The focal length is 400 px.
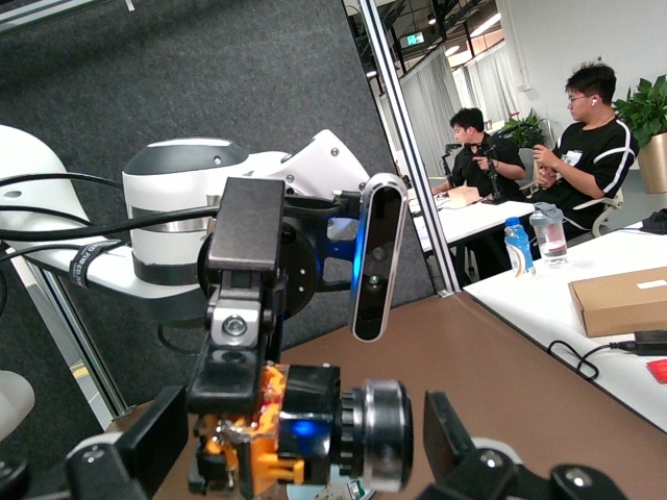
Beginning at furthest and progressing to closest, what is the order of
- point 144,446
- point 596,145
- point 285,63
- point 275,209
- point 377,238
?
point 596,145, point 285,63, point 377,238, point 275,209, point 144,446

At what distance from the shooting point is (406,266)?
1.381 meters

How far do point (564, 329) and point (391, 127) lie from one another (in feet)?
2.571

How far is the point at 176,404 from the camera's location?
139mm

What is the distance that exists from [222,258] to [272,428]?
2.62 inches

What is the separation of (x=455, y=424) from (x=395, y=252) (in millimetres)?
109

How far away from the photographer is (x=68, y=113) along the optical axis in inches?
46.91

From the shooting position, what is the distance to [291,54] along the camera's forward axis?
1264mm

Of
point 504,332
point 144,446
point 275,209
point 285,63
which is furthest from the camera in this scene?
point 285,63

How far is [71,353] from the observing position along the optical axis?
1.238 meters

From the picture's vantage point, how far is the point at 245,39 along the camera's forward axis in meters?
1.241

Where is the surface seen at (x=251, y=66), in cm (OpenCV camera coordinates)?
(-26.3, -58.0, 125.2)

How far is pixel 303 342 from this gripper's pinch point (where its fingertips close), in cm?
124.4

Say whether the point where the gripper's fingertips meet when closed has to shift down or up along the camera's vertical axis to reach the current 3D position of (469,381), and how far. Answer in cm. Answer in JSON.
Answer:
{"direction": "down", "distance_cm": 22.3}

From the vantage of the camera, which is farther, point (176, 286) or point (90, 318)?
point (90, 318)

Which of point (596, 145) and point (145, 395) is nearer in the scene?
point (145, 395)

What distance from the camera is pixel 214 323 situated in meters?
0.151

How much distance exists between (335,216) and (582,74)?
265.3 centimetres

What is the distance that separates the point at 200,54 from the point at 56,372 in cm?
105.5

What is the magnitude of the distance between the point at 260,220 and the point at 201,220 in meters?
0.135

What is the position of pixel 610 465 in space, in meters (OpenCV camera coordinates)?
(0.399, 0.310, 0.581)

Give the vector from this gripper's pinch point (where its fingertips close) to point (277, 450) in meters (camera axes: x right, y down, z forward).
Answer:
(-0.009, 0.009, -0.026)

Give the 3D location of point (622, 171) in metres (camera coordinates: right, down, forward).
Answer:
(1.533, -0.431, 2.136)

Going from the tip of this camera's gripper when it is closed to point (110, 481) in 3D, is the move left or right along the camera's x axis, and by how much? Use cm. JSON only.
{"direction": "left", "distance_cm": 4.3}

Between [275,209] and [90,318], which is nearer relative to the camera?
[275,209]

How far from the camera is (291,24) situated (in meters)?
1.254

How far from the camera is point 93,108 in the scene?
3.939 ft
